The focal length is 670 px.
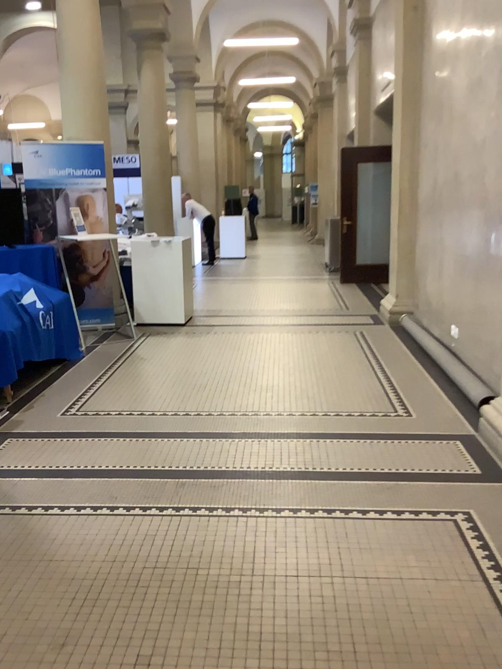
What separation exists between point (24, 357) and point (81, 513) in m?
2.10

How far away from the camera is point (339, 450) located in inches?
153

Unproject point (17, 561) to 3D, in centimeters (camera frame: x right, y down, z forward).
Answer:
(-95, 92, 273)

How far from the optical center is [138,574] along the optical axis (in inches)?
104

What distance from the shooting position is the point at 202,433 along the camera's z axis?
4181 mm

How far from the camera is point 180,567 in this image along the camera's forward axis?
268 centimetres

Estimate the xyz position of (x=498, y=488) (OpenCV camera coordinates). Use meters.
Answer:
(1.22, 0.76, 3.37)

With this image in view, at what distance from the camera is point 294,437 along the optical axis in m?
4.09

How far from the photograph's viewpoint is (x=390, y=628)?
7.58ft

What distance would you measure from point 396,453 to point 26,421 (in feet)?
7.70

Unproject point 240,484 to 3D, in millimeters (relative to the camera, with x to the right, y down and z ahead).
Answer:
(-53, 770, 3462)

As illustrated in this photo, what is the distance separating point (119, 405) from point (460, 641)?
2.95 m

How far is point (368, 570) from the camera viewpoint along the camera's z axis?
2652 mm

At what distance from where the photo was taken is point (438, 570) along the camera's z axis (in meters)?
2.64

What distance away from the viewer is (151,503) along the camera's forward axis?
3.25 meters

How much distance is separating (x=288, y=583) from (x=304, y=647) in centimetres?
36
